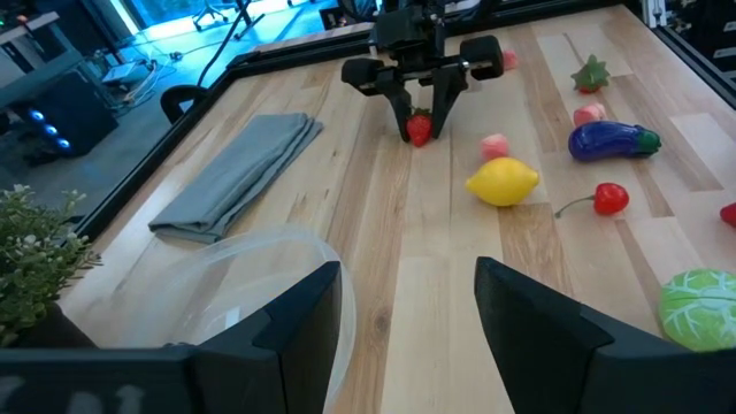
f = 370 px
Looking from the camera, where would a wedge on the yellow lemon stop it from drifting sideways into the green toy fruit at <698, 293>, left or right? Right.
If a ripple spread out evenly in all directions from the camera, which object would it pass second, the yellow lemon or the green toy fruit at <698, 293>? The yellow lemon.
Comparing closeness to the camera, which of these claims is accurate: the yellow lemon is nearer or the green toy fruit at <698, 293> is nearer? The green toy fruit is nearer.
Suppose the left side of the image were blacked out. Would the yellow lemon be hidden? No.
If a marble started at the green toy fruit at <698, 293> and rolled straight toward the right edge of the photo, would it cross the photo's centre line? No.
